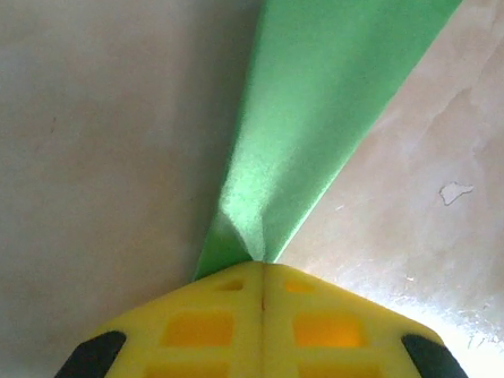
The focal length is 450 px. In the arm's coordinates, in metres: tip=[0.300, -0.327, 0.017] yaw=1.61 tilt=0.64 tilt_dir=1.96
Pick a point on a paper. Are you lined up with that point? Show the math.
Paper: pixel (358, 41)
Going straight down, the gripper lands at: (257, 280)
Offset right in the image ≈ 0.024 m
Offset up in the image ≈ 0.050 m
Image right, in the arm's axes = (cos(yaw), sin(yaw)) = (cos(1.61), sin(1.61)) = (-0.039, 0.999)
Image up, in the arm's axes = (-sin(yaw), cos(yaw)) = (-0.999, -0.039)
Move = offset right × image right + offset up × image up = 0.024 × (-0.039, 0.999) + 0.050 × (-0.999, -0.039) = (-0.051, 0.022) m
Goal = tip + move = (0.300, -0.327) + (-0.051, 0.022) = (0.249, -0.305) m
Distance to move = √((-0.051)² + 0.022²) = 0.056 m
Lined up (within 0.02 m)? 0.056 ≥ 0.02, so no
